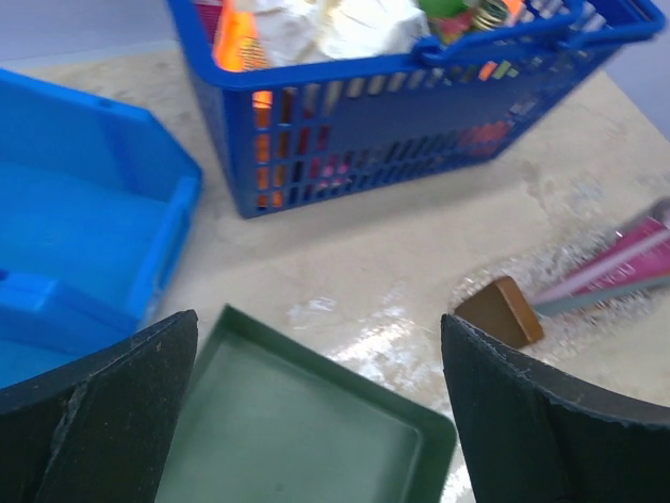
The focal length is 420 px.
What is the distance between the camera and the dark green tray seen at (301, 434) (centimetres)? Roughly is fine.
about 33 cm
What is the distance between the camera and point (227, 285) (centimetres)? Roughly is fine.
about 38 cm
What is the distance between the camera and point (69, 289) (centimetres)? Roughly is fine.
about 25 cm
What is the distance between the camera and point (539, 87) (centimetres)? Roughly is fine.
about 37 cm
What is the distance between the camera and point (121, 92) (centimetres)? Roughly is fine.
about 45 cm
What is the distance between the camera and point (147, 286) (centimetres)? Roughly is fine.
about 31 cm
